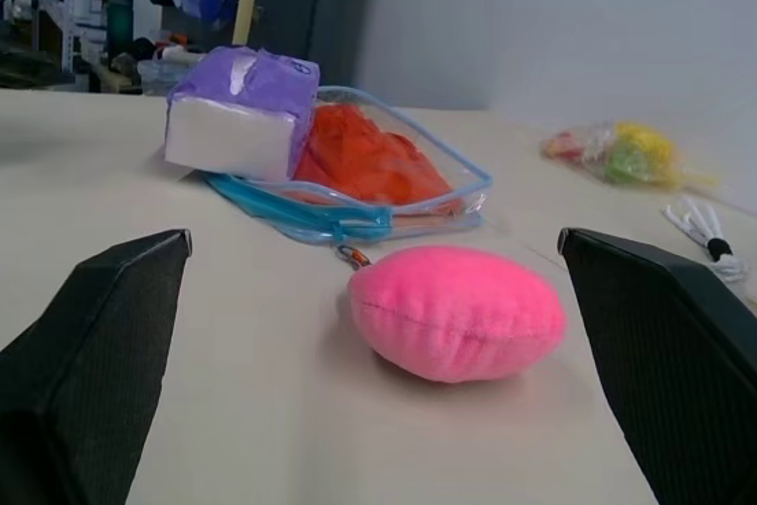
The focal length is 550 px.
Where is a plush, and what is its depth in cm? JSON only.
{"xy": [455, 314], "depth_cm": 21.8}
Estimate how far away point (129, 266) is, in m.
0.073
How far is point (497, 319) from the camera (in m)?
0.221
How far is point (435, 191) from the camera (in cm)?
43.0
